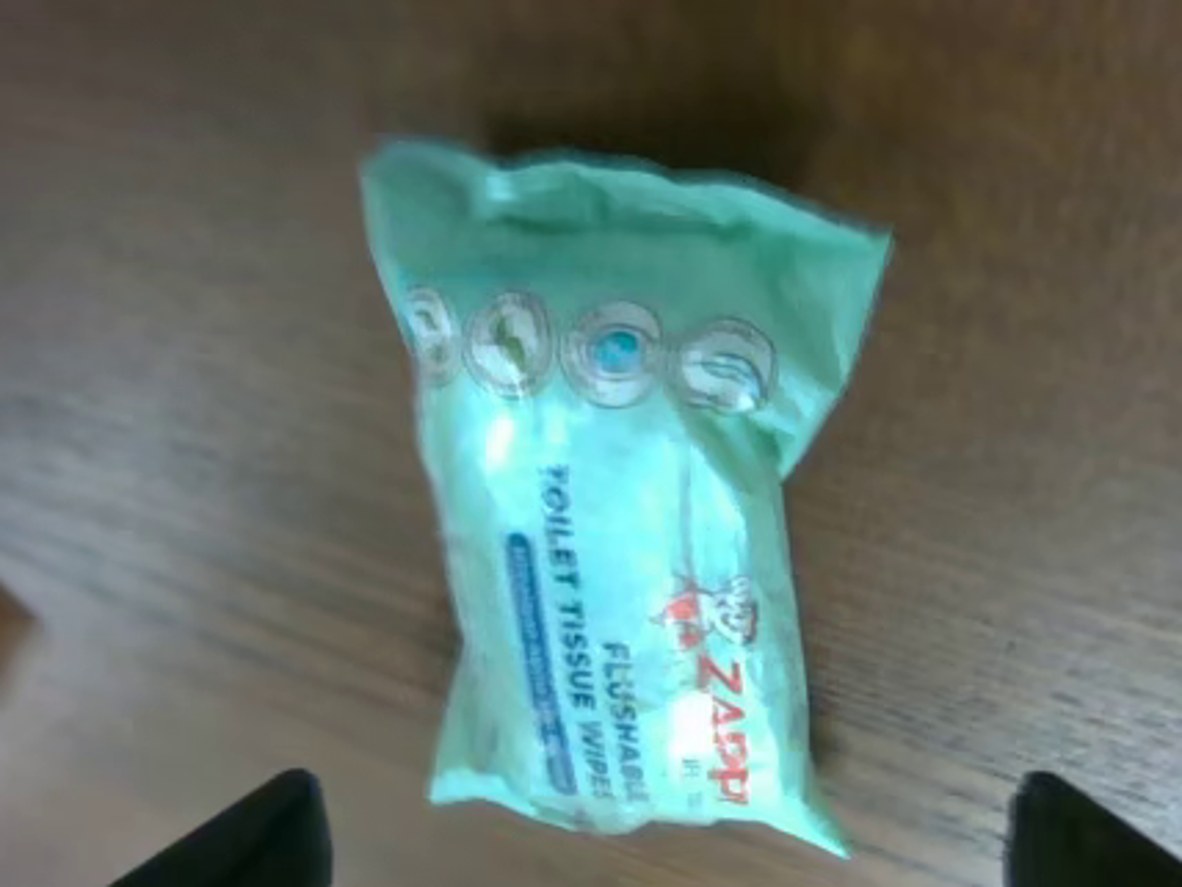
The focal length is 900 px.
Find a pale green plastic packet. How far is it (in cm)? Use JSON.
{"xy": [636, 305], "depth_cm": 11.2}
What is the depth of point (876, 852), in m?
0.179
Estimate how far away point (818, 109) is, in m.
0.133
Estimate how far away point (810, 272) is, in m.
0.117
